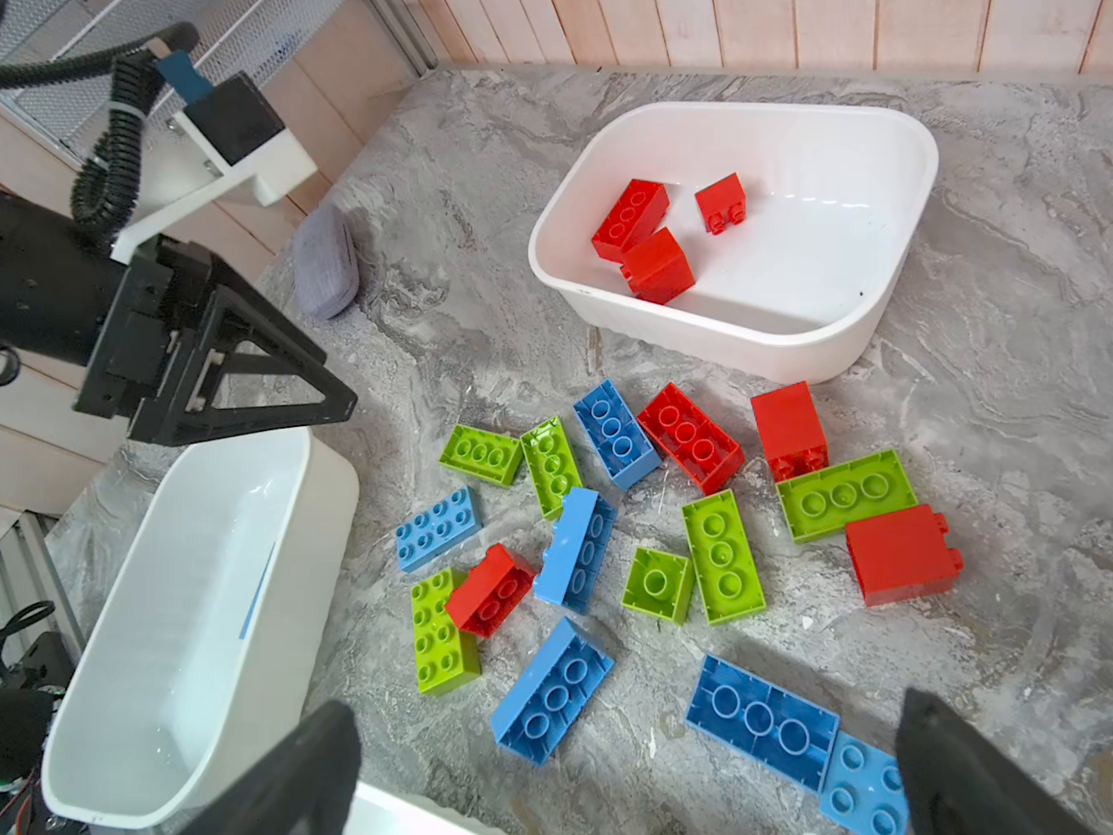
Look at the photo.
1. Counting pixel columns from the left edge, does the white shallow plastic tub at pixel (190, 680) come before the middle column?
Yes.
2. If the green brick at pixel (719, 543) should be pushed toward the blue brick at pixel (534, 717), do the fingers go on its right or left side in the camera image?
Right.
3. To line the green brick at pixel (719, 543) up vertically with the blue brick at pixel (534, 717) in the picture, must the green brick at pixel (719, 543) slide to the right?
No.
